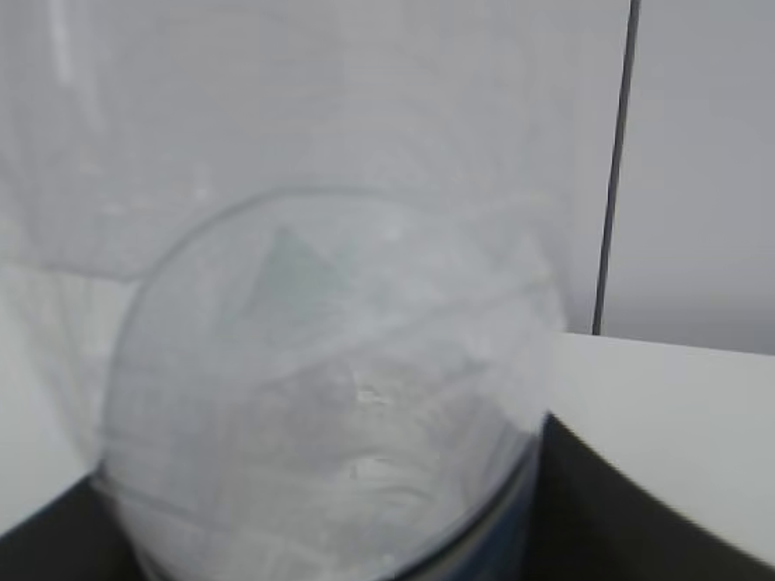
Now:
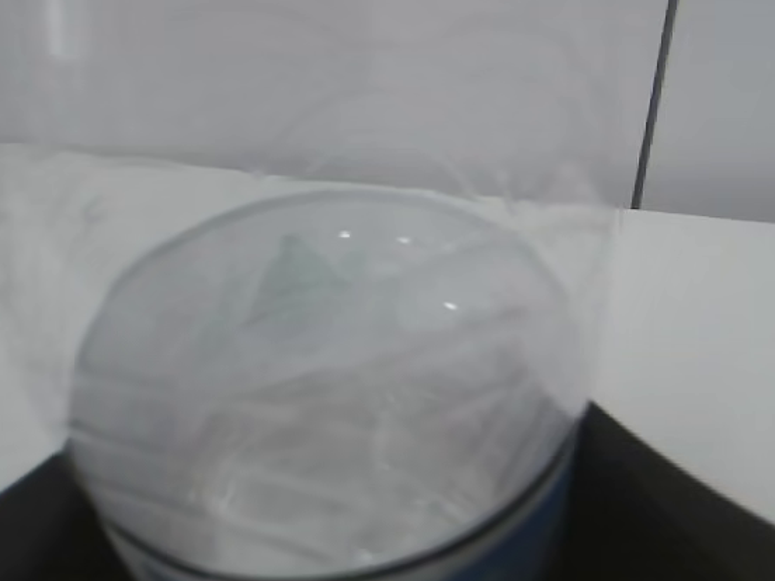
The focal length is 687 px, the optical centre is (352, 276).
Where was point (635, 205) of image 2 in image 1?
[596, 329]
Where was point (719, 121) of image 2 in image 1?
[663, 261]
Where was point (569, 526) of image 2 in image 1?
on the gripper
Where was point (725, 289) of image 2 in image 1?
[675, 419]
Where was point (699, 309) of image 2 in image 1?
[653, 439]
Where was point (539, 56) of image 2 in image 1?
[502, 206]
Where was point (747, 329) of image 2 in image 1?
[695, 458]
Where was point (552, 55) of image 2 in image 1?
[513, 205]
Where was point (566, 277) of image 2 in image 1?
[534, 405]
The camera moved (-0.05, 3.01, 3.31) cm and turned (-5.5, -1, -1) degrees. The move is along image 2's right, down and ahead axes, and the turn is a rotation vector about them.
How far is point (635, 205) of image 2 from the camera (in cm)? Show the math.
Match in image 1: (596, 329)
Lens distortion: small
With the camera's turn undone = (596, 329) rotated by (5.5, 1, 1) degrees = (608, 267)
Disparity in y = 267 - 205 = 62 px
Pixels from centre = 267 - 276 = -9 px
Depth = (focal length * move down - pixels from centre * move ahead) / disparity = (687 * 3.01 - (-9) * 3.31) / 62 = (2067.87 - (-29.79)) / 62 = 2097.66 / 62 = 33.8 cm
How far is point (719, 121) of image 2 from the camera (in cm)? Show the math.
Match in image 1: (663, 261)
Lens distortion: small
With the camera's turn undone = (663, 261) rotated by (5.5, 1, 1) degrees = (680, 200)
Disparity in y = 200 - 121 = 79 px
Pixels from centre = 200 - 276 = -76 px
Depth = (focal length * move down - pixels from centre * move ahead) / disparity = (687 * 3.01 - (-76) * 3.31) / 79 = (2067.87 - (-251.56)) / 79 = 2319.43 / 79 = 29.4 cm
